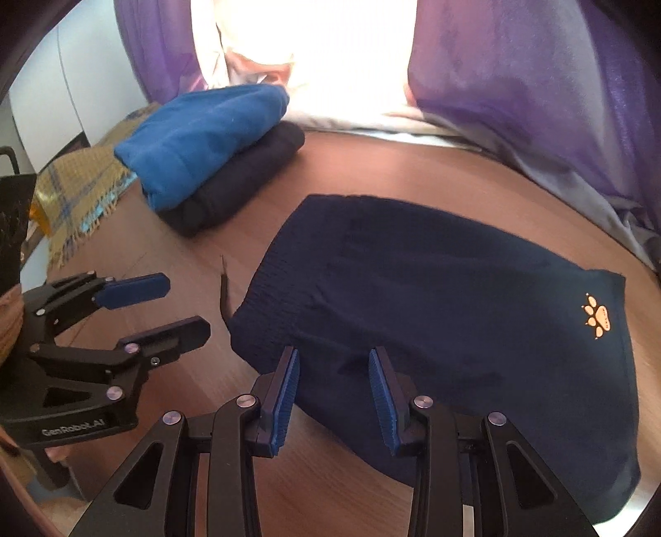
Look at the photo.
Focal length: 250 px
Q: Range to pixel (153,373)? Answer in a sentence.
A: Pixel (153,373) lies at roughly 15.0 centimeters from the camera.
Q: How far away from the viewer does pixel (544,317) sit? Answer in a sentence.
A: The camera sees pixel (544,317) at a depth of 13.3 centimeters.
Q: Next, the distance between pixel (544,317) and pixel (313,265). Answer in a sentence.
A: Going straight from pixel (544,317) to pixel (313,265) covers 16.8 centimeters.
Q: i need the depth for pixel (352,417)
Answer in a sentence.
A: The distance from the camera to pixel (352,417) is 11.8 centimeters.
